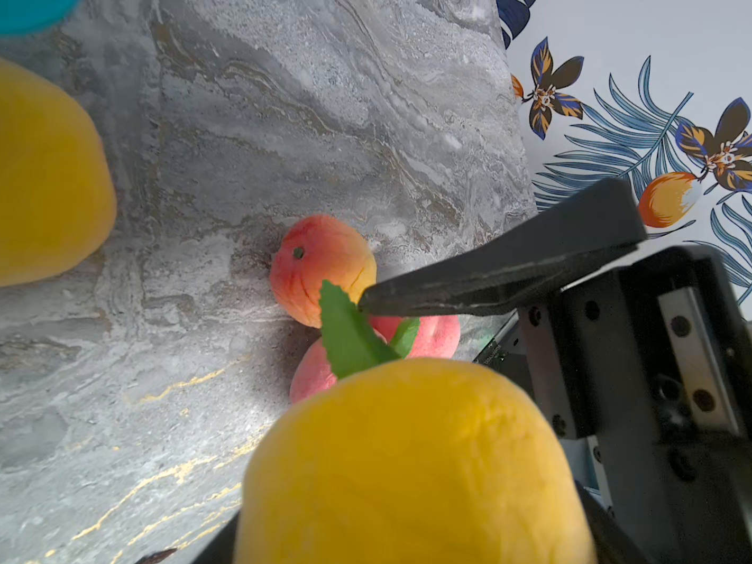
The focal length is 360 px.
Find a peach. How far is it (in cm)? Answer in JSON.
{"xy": [324, 252], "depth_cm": 22.0}
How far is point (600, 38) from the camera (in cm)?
52.0
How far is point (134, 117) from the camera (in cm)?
19.7
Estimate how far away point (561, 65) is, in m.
0.562
